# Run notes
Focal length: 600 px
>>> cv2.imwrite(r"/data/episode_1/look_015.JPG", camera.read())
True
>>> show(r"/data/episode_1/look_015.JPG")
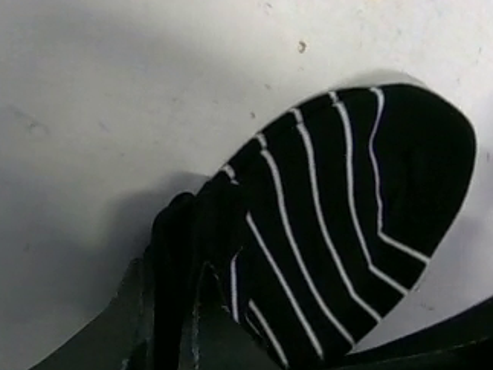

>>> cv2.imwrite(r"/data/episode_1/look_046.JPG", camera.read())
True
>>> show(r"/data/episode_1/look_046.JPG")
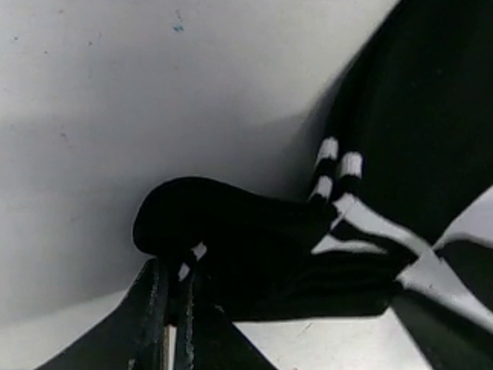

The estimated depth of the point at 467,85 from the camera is 6.3 in.
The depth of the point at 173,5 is 4.5 in.
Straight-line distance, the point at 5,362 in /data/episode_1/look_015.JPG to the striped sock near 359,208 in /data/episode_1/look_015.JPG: 4.4 in.
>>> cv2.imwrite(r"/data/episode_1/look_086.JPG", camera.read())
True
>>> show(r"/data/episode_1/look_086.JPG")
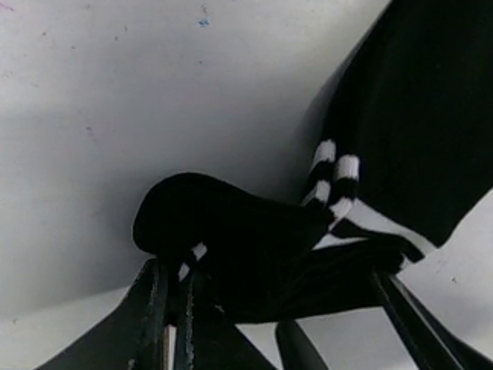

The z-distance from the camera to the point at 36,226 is 5.1 in.
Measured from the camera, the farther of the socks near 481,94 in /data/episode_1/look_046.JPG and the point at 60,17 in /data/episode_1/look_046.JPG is the socks near 481,94 in /data/episode_1/look_046.JPG.
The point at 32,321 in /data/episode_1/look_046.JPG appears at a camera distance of 5.6 in.
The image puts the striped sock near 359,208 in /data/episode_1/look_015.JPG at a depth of 7.4 in.
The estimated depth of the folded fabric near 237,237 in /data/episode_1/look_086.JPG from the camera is 5.8 in.
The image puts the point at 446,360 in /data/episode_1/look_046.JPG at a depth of 6.4 in.
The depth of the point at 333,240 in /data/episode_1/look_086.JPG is 6.6 in.
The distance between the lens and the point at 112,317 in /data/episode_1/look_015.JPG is 4.0 in.
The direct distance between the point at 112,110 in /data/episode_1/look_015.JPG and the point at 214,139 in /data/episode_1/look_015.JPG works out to 1.2 in.
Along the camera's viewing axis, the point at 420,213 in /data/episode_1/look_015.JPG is 8.2 in out.
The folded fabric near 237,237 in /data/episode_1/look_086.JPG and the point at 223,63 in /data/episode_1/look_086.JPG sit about 1.7 in from each other.
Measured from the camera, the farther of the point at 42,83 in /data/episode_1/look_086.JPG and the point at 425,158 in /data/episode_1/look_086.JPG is the point at 425,158 in /data/episode_1/look_086.JPG.
